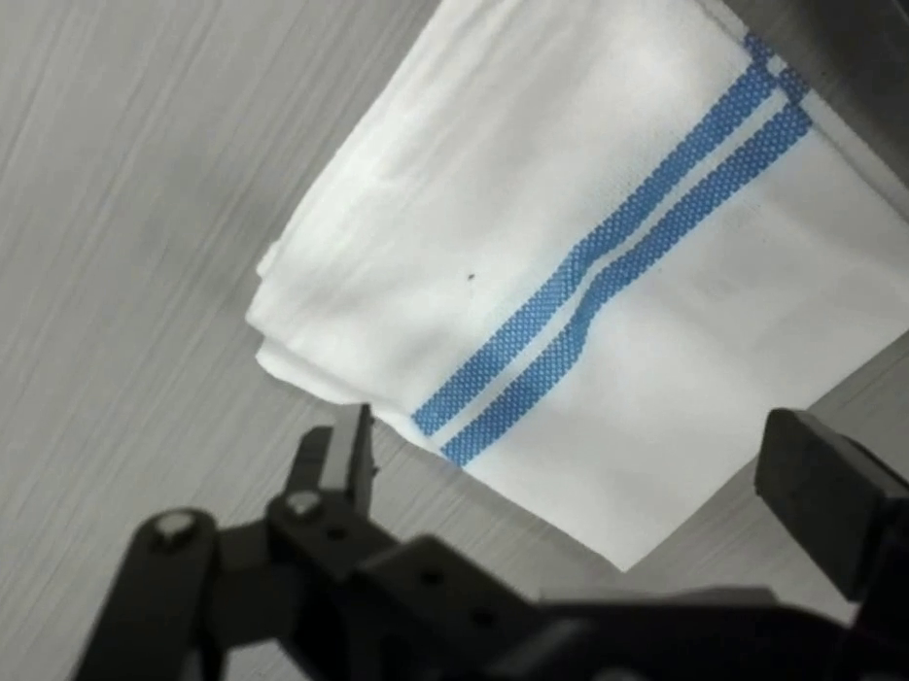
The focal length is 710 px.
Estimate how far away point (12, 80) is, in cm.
19.7
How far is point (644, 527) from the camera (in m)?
0.25
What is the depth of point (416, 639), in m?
0.09
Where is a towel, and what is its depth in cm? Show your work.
Position in the image: (604, 251)
Endpoints: (375, 103), (802, 406)
Size in pixels = sqrt((802 - 375)^2 + (406 - 103)^2) = 524 px
Real size ≈ 16.1 cm
Distance from the camera = focal length * real size / size in pixels = 710 * 16.1 / 524 = 21.8 cm
